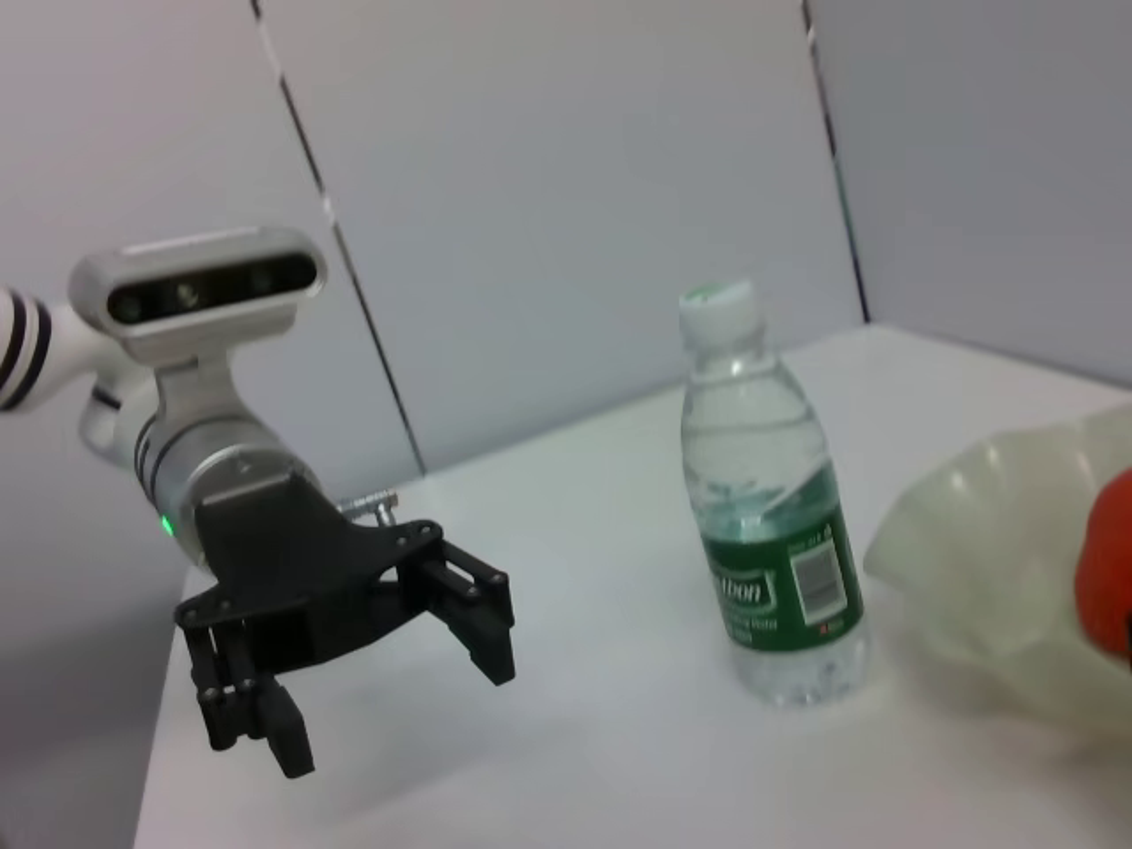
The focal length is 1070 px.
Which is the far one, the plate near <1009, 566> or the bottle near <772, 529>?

I think the plate.

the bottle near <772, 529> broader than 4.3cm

Yep

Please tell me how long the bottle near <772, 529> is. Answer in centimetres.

It's 17.9cm long.

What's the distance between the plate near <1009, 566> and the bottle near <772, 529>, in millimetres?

Close to 136mm.

